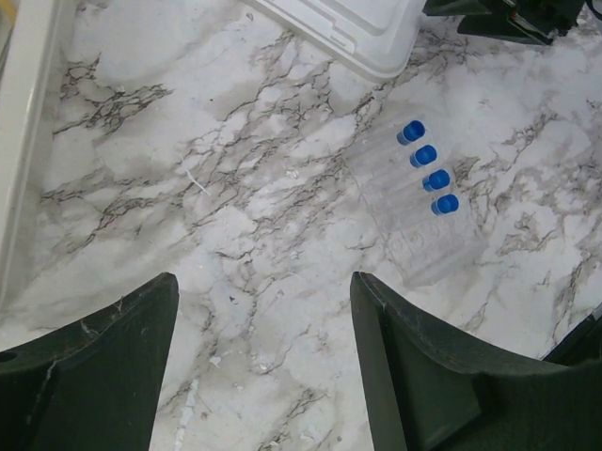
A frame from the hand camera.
Tearing strips off a print of this image starting at its top, which of the white lid at x=363, y=30 or the blue cap at x=424, y=155 is torn away first? Answer in JSON. -> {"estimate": "the white lid"}
Taking image rows numbered from the top, is the row of the white lid at x=363, y=30 minus the row of the blue cap at x=424, y=155 positive or negative? Answer in JSON. -> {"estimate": "negative"}
To close up the packing gap between the gripper and the white lid at x=363, y=30, which direction should the white lid at x=363, y=30 be pushed, as seen from the camera, left or right? Answer in JSON. -> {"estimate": "left"}
Suppose the white lid at x=363, y=30 were carried across to the other side of the gripper. Would the gripper then be to the right of it, as the camera sees it? Answer in JSON. -> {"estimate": "yes"}
